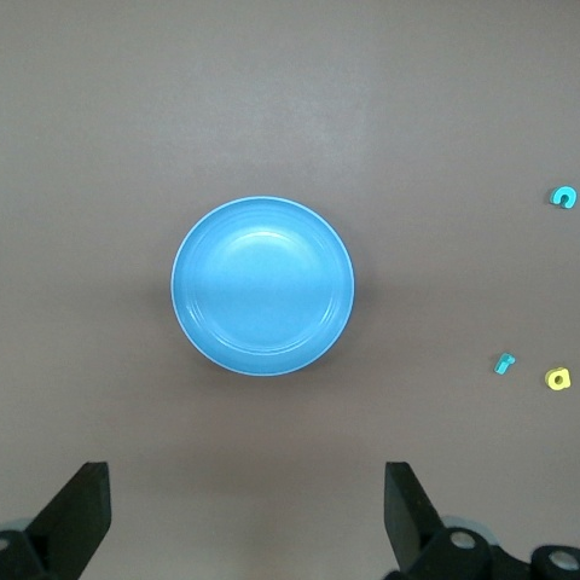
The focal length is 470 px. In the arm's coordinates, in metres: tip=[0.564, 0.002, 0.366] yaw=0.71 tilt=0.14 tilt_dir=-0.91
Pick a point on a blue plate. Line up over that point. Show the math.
Blue plate: pixel (262, 271)
Where the gripper would land: (270, 275)
Error right in the image ~ -0.010 m
Error up in the image ~ 0.004 m
Image right, in the arm's axes = (cos(yaw), sin(yaw)) = (cos(0.71), sin(0.71)) = (0.758, 0.652)
Image up, in the arm's axes = (-sin(yaw), cos(yaw)) = (-0.652, 0.758)
Move = error right * image right + error up * image up = -0.010 * (0.758, 0.652) + 0.004 * (-0.652, 0.758) = (-0.010, -0.003) m
Target = tip + move = (0.564, 0.002) + (-0.010, -0.003) = (0.554, -0.001) m
Length of the move = sqrt((-0.010)**2 + (-0.003)**2) = 0.010 m
Lined up to begin with (within 0.02 m)? 0.010 < 0.02, so yes
